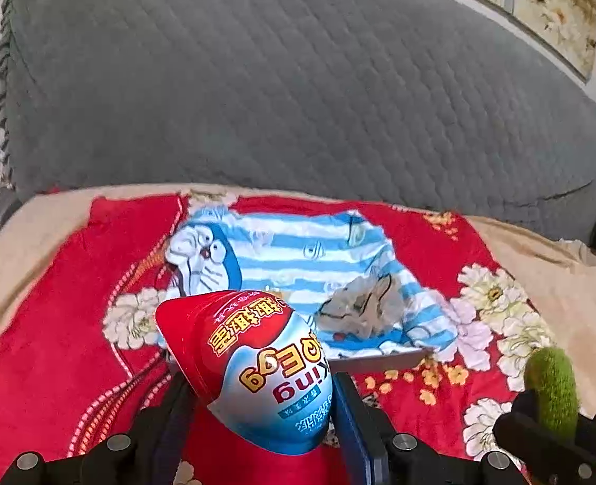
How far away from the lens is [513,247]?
723 mm

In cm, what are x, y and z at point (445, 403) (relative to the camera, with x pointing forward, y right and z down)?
(32.2, 18.0, 18.0)

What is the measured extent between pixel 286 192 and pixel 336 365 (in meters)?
0.478

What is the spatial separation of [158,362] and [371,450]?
310 mm

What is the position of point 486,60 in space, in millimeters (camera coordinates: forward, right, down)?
(663, 507, -503)

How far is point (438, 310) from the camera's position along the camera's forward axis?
37.7 cm

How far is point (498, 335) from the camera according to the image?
41.9 centimetres

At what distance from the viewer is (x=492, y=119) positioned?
737 millimetres

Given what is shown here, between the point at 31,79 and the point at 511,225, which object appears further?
the point at 511,225

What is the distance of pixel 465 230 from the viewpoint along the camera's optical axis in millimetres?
648

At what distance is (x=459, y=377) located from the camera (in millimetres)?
349

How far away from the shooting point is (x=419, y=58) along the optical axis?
0.646 metres

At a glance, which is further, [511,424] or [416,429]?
[416,429]

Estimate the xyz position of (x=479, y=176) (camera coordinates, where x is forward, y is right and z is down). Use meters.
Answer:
(0.808, 0.511, -0.204)

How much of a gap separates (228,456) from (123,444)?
0.241 m

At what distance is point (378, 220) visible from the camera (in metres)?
0.629

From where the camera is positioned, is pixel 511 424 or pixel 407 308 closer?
pixel 511 424

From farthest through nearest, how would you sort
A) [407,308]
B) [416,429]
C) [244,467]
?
[407,308], [416,429], [244,467]

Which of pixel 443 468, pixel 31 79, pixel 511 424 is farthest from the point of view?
pixel 31 79

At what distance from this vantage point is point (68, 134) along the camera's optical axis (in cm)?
56.5

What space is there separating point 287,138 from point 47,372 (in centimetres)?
62.1

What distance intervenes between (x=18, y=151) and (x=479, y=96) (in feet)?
3.772

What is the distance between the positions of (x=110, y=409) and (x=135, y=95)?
1.958 ft
